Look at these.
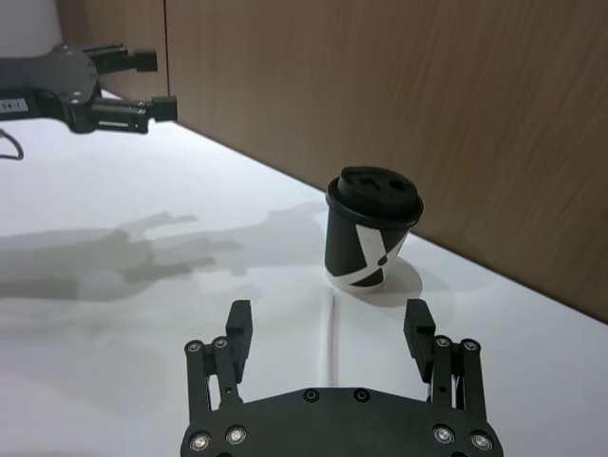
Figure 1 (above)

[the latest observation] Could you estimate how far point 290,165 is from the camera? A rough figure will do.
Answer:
0.57 metres
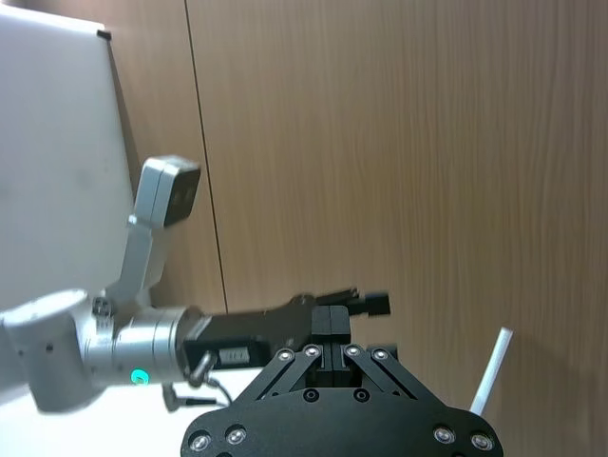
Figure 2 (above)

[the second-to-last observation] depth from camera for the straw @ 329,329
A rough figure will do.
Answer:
0.33 metres
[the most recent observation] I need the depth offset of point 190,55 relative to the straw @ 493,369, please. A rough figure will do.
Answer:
0.25 metres
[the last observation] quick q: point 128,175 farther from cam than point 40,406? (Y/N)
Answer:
Y
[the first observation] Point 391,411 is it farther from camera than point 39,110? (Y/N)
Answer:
N
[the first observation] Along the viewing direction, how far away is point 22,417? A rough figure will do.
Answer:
0.24 metres
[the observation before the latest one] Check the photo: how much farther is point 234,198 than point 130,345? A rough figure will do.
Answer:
0.20 metres
